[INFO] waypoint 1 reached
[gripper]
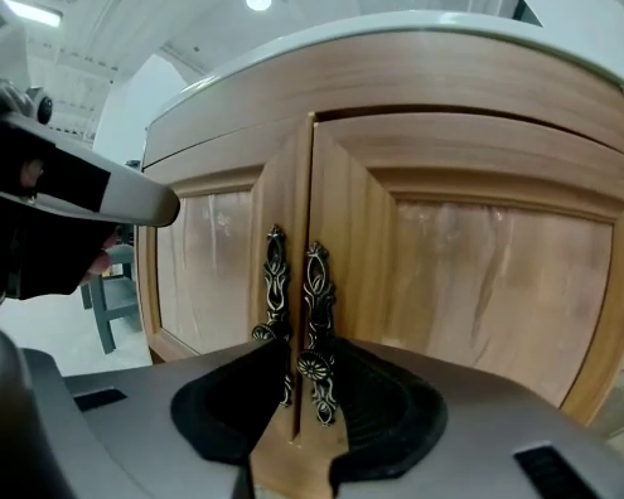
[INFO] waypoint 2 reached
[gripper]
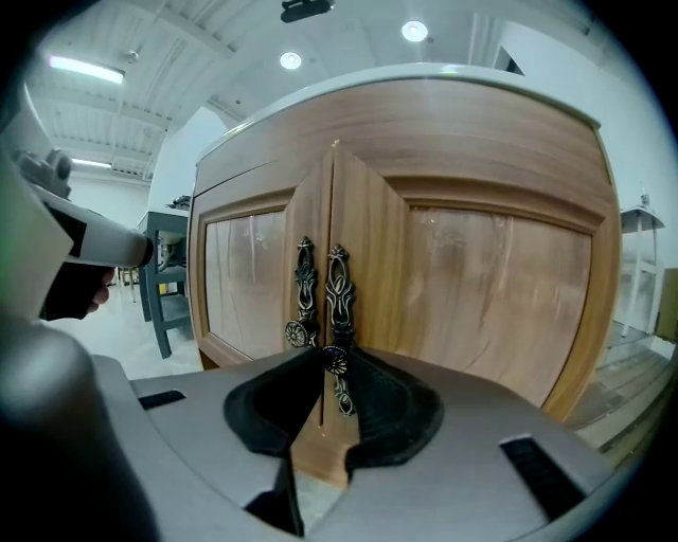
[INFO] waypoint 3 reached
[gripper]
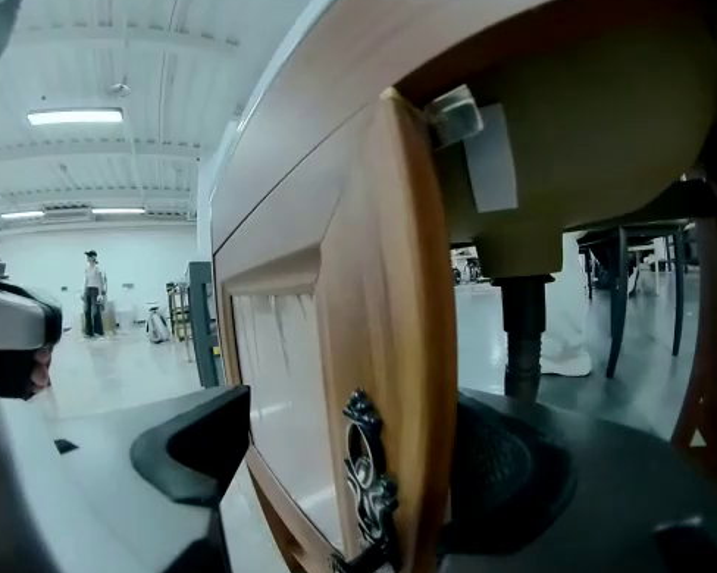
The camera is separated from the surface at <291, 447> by 13 centimetres.
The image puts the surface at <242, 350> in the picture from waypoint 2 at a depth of 19 centimetres.
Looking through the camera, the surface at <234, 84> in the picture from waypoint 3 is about 150 centimetres away.
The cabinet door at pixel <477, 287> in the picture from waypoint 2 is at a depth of 9 centimetres.
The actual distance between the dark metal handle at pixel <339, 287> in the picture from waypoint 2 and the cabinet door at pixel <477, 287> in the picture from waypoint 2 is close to 10 centimetres.
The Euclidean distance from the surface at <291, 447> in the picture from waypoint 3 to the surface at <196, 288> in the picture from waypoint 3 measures 82 centimetres.
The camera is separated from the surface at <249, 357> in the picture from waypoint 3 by 18 centimetres.
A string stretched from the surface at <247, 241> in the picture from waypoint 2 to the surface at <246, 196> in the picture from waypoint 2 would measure 5 centimetres.
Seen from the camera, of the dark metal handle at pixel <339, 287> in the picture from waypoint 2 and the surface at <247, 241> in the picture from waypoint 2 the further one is the surface at <247, 241> in the picture from waypoint 2.
